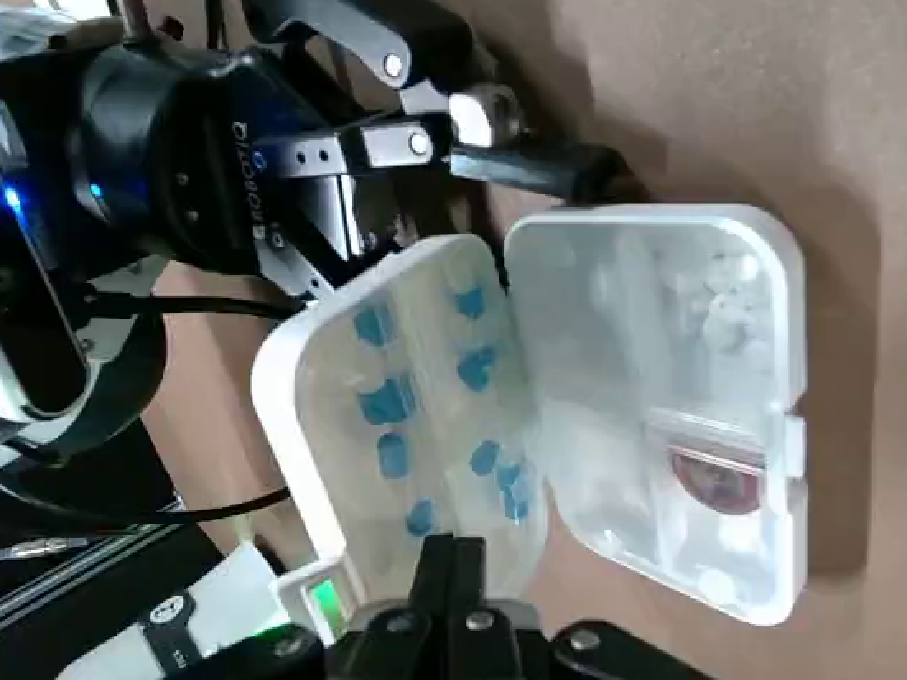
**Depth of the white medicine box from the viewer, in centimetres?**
about 16.8 centimetres

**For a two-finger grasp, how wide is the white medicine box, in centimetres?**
about 11.9 centimetres

